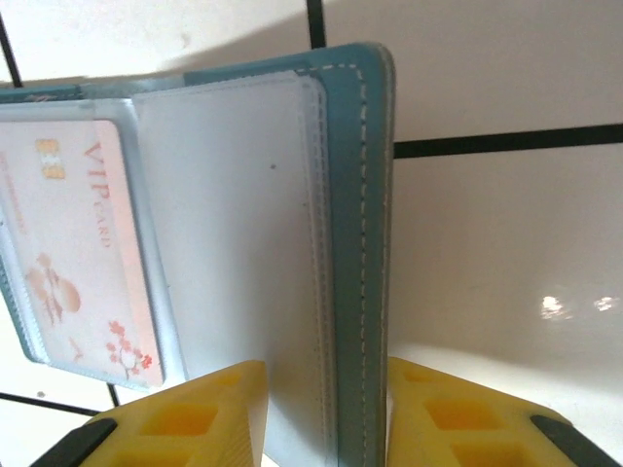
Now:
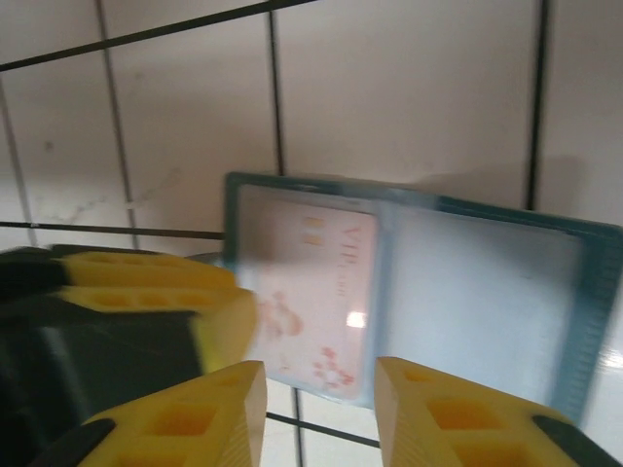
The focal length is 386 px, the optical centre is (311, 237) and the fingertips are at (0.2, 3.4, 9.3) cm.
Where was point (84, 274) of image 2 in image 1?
out of view
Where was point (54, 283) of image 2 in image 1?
out of view
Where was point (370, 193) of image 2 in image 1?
[108, 89]
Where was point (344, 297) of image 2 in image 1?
[111, 248]
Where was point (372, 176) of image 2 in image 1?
[120, 70]
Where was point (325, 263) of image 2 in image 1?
[78, 203]
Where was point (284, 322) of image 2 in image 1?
[60, 295]
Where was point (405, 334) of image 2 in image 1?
[183, 284]
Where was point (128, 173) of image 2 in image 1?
out of view
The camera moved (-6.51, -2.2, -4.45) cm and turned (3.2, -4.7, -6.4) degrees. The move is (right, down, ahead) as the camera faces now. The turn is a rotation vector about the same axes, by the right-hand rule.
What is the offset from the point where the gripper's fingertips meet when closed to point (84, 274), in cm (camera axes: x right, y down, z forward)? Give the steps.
Match in image 1: out of view, so can't triangulate
Depth by eye: about 13.0 cm
Right of the camera = (x - centre x) * depth / focal length = (84 - 311) * 13.0 / 386 = -7.6 cm
Down from the camera = (y - centre y) * depth / focal length = (274 - 237) * 13.0 / 386 = 1.2 cm
From the fingertips = (right, down, depth) - fingertips = (-7.6, 1.2, 13.0) - (0.2, 3.4, 9.3) = (-7.8, -2.2, 3.7) cm
Is that point where the fingertips would close? no
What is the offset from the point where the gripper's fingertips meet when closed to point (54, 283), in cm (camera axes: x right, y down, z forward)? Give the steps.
Match in image 1: out of view, so can't triangulate
Depth by eye: about 12.6 cm
Right of the camera = (x - centre x) * depth / focal length = (54 - 311) * 12.6 / 386 = -8.4 cm
Down from the camera = (y - centre y) * depth / focal length = (283 - 237) * 12.6 / 386 = 1.5 cm
From the fingertips = (right, down, depth) - fingertips = (-8.4, 1.5, 12.6) - (0.2, 3.4, 9.3) = (-8.6, -1.9, 3.3) cm
Is that point where the fingertips would close? no
